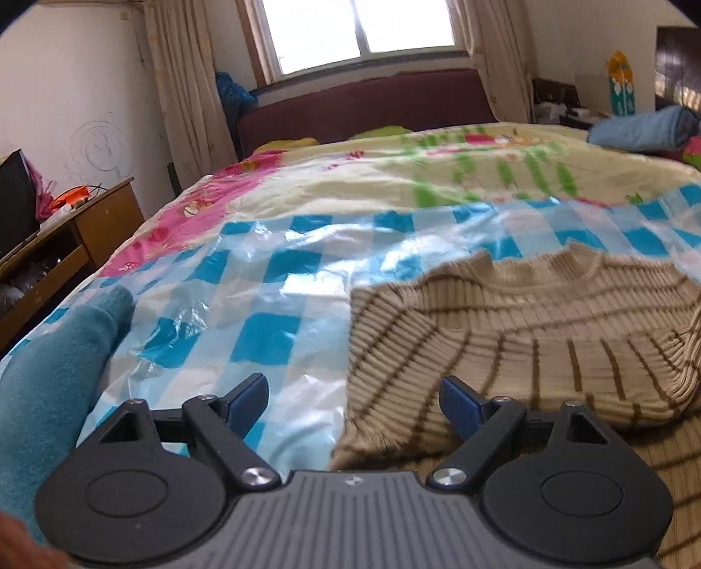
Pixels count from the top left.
Relative to the camera, the wooden desk at (87,232) sits at a depth of 91 centimeters.
The distance from the camera to the flowered bedspread at (350,175) is 58 centimeters.
Of the point at (291,44) and the point at (334,390), the more distant from the viewpoint is the point at (291,44).
The Euclidean distance from the blue-and-white checked plastic sheet at (263,297) to the point at (387,138) measures 82 centimeters.
Along the camera's viewing axis, the dark red headboard at (363,105) is 175 centimeters out.
From where the picture was taken, the point at (100,279) is about 55 centimeters away.
The estimated depth of the blue-and-white checked plastic sheet at (263,297) from the camera is 32 centimeters.
